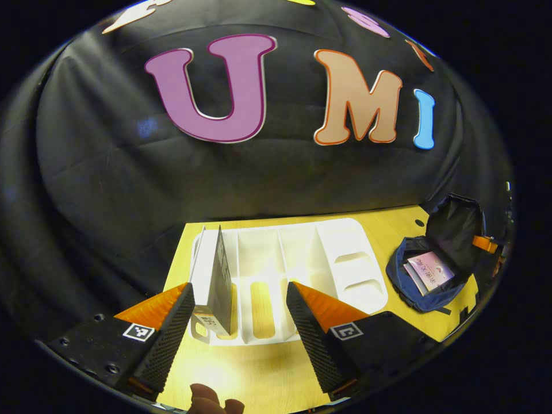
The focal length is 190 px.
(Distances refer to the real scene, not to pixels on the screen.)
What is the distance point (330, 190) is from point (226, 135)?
356mm

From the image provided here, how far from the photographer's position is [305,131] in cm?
41.4

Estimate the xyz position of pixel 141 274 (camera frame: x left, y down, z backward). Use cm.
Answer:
(48.2, 28.9, -49.9)

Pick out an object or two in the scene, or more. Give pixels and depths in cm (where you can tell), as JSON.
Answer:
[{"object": "yellow wooden table", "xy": [253, 373]}, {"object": "blue schoolbag", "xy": [425, 292]}, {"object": "white bookshelf", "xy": [349, 276], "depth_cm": 29.6}]

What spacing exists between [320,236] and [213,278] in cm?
22.8

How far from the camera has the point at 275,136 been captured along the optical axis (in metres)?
0.412

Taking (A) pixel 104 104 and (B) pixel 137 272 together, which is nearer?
(A) pixel 104 104

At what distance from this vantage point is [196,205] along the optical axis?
0.529 m

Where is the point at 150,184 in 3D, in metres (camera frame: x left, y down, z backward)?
(0.346, -0.075, -0.422)

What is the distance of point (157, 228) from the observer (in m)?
0.513

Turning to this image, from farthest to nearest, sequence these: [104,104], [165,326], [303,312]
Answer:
1. [104,104]
2. [303,312]
3. [165,326]

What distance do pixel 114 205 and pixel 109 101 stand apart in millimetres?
330

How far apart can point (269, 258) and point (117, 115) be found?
1.789 ft

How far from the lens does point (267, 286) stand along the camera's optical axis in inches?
17.12

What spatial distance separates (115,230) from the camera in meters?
0.388

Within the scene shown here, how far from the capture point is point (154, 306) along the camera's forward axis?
0.078 meters

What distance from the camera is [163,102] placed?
0.291 m

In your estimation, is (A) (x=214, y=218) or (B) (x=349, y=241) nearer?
(B) (x=349, y=241)
